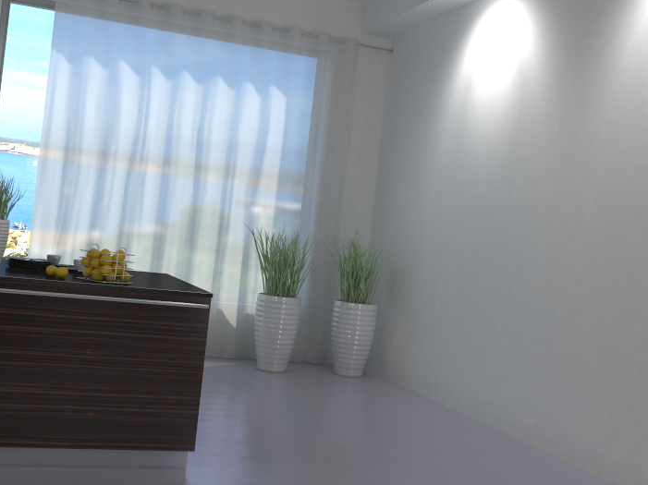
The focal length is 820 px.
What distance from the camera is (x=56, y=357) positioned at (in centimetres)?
369

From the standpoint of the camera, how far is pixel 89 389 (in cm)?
375

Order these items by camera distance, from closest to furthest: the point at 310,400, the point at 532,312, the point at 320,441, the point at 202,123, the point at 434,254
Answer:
the point at 320,441, the point at 532,312, the point at 310,400, the point at 434,254, the point at 202,123

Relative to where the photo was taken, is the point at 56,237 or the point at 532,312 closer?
the point at 532,312

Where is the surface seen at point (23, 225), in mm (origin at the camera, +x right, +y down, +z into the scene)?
(-2614, -144, 7004)

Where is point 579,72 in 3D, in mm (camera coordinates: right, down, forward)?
(1617, -1082, 5274)

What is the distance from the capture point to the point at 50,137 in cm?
689

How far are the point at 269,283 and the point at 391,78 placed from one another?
2392mm

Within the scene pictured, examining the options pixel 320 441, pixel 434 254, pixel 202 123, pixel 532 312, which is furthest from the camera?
pixel 202 123

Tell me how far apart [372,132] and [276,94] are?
1.05m

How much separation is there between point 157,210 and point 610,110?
3.90 meters

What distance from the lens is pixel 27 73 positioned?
6.96 meters

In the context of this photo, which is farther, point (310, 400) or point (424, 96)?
point (424, 96)

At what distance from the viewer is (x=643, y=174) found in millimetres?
4662

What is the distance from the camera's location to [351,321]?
283 inches

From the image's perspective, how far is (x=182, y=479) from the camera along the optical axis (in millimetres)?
3773

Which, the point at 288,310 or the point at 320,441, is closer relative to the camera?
the point at 320,441

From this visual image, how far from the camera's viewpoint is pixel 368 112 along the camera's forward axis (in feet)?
26.2

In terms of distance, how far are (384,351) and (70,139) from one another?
335cm

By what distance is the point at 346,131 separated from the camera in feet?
25.6

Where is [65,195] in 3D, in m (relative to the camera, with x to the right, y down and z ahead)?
(-2.22, -0.40, 6.92)

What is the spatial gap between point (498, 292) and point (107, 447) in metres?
3.12

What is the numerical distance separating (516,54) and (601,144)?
1.25 metres
